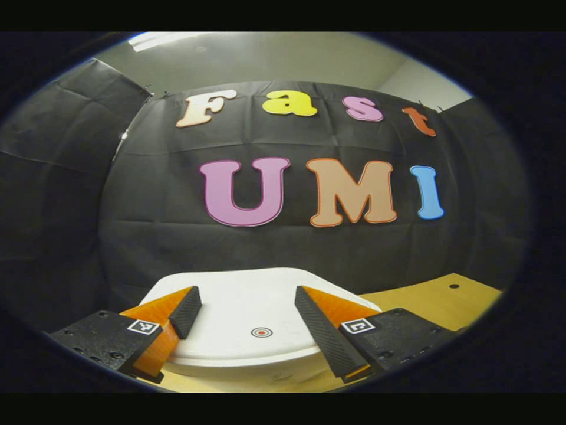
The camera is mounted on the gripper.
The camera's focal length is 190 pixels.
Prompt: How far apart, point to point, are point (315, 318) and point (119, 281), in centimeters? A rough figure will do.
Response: They're about 87 centimeters apart.

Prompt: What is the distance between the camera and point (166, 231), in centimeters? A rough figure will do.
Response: Maybe 59 centimeters.

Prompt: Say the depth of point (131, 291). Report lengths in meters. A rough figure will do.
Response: Roughly 0.53 meters from the viewpoint.

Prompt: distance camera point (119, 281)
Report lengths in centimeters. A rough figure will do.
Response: The camera is 52 centimeters from point (119, 281).

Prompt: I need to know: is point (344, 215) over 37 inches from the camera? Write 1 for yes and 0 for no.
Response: 0

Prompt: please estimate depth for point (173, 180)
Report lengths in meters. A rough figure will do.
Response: Roughly 0.62 meters from the viewpoint.

